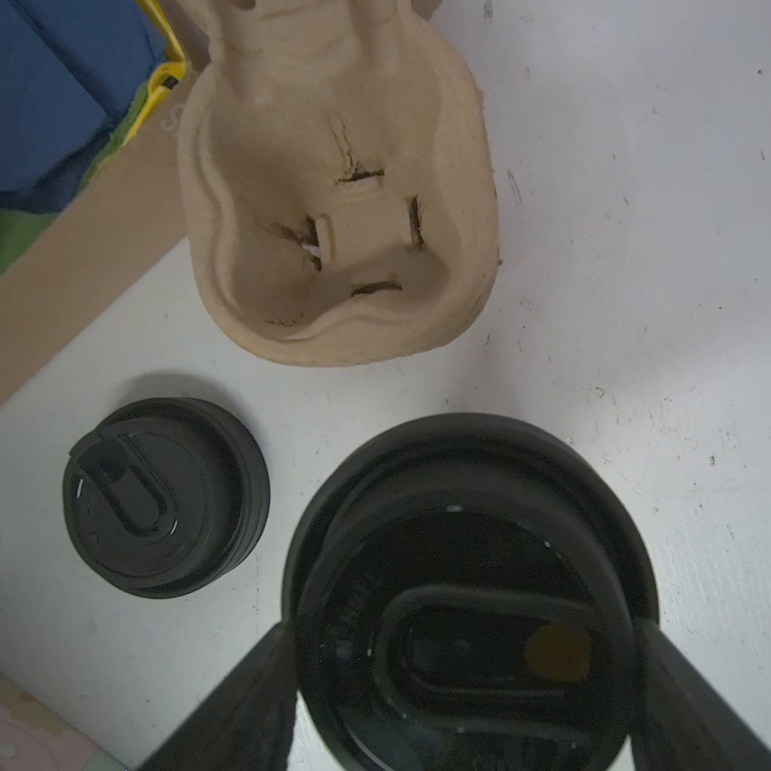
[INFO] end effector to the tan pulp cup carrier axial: 13 centimetres
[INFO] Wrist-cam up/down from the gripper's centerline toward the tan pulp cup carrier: up
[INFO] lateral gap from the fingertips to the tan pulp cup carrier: 4 centimetres left
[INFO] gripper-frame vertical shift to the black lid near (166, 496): 3 centimetres down
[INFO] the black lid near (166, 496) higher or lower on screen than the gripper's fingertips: higher
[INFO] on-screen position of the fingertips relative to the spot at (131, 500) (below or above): below
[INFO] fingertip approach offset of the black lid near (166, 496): 9 centimetres
